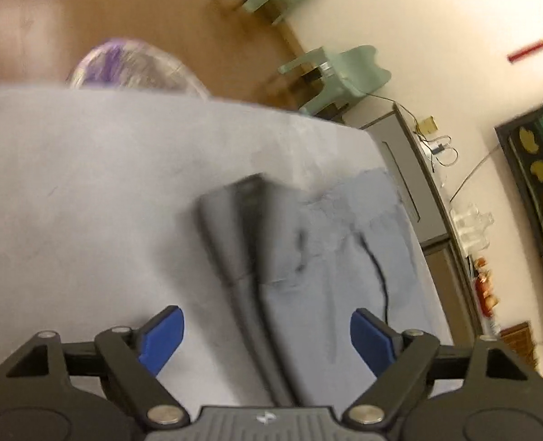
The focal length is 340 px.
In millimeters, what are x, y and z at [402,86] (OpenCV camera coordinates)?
(726, -750, 1665)

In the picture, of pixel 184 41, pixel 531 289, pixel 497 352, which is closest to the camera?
pixel 497 352

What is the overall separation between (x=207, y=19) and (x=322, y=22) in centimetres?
80.0

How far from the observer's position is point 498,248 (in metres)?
1.525

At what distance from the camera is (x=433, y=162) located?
5.020 feet

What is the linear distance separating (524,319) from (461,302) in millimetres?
624

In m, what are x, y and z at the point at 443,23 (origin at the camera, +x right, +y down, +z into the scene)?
(0.956, -1.105, 1.458)

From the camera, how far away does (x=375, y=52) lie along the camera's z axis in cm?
166.6

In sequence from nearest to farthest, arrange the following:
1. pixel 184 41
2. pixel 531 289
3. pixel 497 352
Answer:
1. pixel 497 352
2. pixel 184 41
3. pixel 531 289

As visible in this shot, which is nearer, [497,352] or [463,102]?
[497,352]

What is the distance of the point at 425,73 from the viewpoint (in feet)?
5.189

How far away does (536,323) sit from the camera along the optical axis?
1.429m

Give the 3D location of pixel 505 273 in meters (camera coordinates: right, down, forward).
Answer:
(1.299, 0.279, 1.515)

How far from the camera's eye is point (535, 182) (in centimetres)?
128.9

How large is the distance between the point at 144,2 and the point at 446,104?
1.548 meters

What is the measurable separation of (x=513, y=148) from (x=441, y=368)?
1.755 metres

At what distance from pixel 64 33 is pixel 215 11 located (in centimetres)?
93.7

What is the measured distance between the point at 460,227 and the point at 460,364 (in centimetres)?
159.2

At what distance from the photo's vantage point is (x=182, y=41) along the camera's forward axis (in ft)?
3.801

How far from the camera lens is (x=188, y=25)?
1.249 m

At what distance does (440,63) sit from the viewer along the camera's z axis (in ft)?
4.997

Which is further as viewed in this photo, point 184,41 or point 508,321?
point 508,321

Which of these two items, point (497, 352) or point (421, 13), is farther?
point (421, 13)
